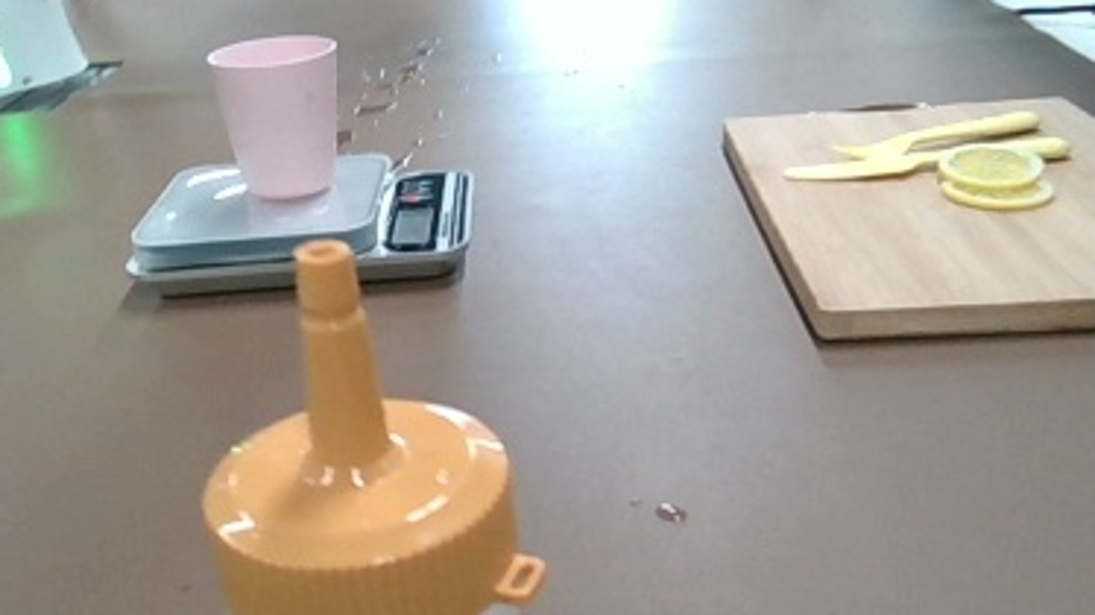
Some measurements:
> Would the pink cup be too wide to fit between fingers spread 0.043 m apart?
Yes
> What camera-frame translation would place the bottle at 361,516 exactly where the pink cup at 276,83 is (left/right, up/down, forward/back)? Roughly is fine.
Left 0.08 m, up 0.21 m and forward 0.46 m
